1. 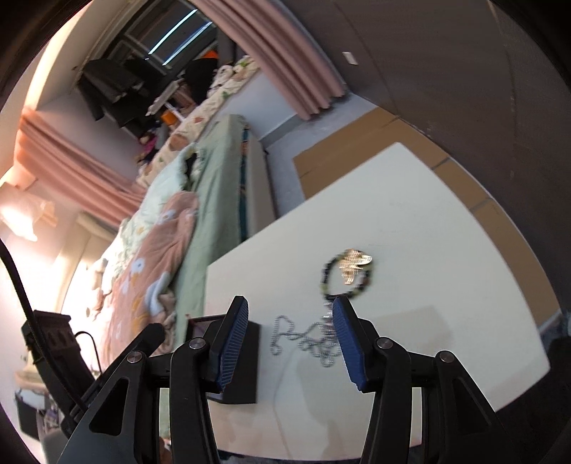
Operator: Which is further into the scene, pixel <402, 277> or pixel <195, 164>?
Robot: Pixel <195, 164>.
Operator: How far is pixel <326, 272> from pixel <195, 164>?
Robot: Around 35.4 in.
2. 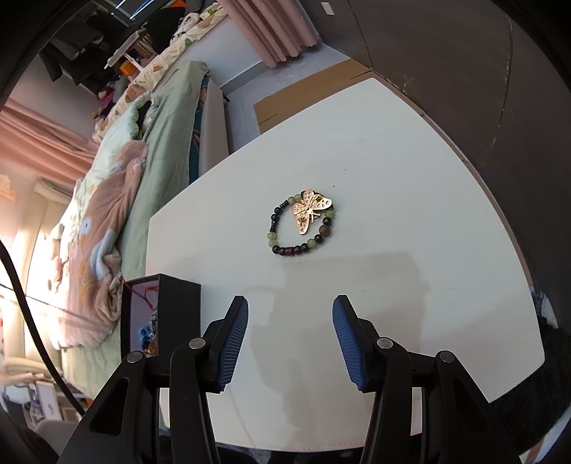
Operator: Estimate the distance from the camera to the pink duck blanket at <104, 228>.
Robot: Around 15.5 in.
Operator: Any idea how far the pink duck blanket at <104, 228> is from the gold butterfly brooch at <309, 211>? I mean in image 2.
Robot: Around 20.1 in.
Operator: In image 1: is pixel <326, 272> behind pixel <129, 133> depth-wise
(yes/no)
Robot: No.
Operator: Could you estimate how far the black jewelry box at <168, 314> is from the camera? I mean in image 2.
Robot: Around 7.4 in.
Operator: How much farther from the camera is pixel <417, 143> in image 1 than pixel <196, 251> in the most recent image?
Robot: 20.7 in.
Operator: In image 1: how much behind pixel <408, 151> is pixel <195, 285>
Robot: Around 7.7 in.
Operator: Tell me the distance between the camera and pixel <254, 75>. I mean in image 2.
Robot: Around 49.4 in.
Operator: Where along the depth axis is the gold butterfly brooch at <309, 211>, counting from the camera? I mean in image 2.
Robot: Around 7.7 in.
